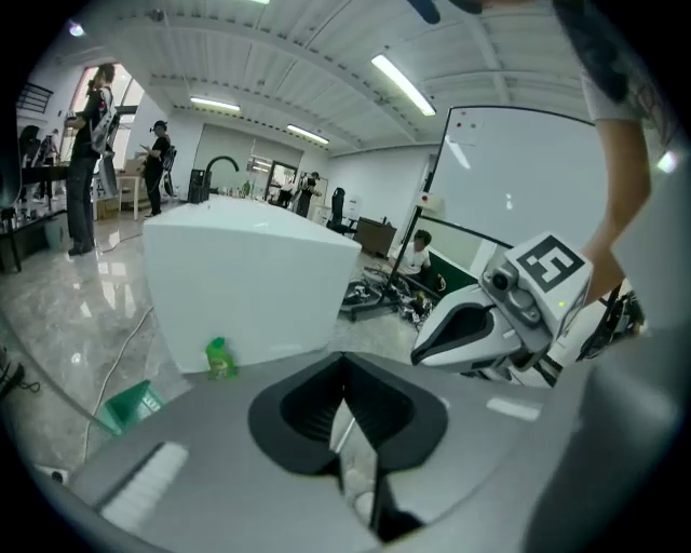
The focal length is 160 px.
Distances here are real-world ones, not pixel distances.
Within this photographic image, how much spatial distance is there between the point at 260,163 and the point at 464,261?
6079 mm

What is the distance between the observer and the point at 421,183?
9.447ft

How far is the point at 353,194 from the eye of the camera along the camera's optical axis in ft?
13.863

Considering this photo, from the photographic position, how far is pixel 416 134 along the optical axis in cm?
249.2

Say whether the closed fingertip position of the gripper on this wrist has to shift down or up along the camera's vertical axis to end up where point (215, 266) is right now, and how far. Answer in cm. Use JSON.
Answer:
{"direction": "up", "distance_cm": 8.2}

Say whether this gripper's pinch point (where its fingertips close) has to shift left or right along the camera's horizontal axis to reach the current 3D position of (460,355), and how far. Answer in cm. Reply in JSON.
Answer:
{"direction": "right", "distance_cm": 9.6}

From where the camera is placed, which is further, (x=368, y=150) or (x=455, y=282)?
(x=368, y=150)

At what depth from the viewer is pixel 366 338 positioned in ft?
3.213

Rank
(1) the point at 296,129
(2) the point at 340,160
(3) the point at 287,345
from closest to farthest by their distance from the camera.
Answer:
(3) the point at 287,345 < (1) the point at 296,129 < (2) the point at 340,160

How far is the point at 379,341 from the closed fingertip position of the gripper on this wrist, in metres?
0.969

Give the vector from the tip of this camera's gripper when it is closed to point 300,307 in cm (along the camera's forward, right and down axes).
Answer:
(49.4, -17.0, 6.3)

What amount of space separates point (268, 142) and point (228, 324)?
610.1 cm

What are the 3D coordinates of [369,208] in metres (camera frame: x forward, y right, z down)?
(3.897, 0.666, -1.705)

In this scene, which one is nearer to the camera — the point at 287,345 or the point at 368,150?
the point at 287,345

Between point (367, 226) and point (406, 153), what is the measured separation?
1937 mm

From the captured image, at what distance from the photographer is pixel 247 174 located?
4.223 m

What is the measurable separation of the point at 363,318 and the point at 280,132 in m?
6.011

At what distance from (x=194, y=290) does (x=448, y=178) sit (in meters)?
1.272

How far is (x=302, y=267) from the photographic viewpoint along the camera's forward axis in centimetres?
53.0

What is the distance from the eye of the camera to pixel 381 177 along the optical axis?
3.563 m

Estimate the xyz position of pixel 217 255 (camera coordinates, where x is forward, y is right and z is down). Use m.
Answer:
(0.363, -0.326, -0.056)

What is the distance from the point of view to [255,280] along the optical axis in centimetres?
45.4

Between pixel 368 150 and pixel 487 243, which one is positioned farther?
pixel 368 150

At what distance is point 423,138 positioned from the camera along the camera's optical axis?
2.473 m

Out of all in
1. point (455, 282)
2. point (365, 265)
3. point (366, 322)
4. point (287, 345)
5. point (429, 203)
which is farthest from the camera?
point (365, 265)

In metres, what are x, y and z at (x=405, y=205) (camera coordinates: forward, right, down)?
(3.198, 1.324, -1.517)

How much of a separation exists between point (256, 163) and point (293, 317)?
583.0cm
